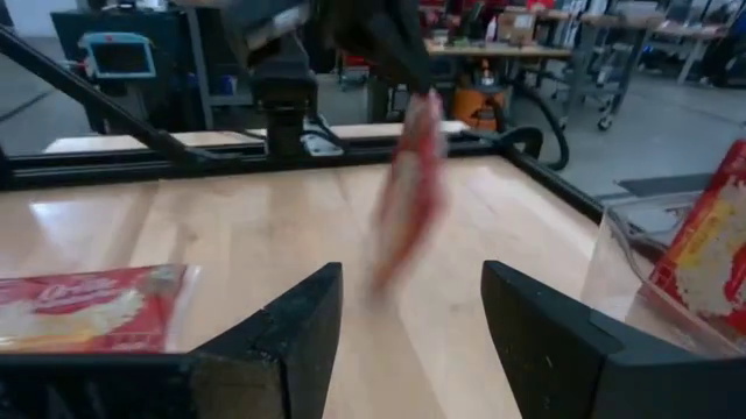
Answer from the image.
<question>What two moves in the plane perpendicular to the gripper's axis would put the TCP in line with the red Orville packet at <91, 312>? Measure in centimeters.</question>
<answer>Shift 23.0 cm left and 12.0 cm down.</answer>
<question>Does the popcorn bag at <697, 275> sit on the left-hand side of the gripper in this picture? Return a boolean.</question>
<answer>false</answer>
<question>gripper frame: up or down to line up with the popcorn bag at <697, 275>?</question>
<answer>Shift down.</answer>
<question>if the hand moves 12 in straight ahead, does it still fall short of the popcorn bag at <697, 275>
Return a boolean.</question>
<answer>false</answer>
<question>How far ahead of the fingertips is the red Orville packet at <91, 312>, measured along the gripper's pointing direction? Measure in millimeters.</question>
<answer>That'd be 147 mm.</answer>
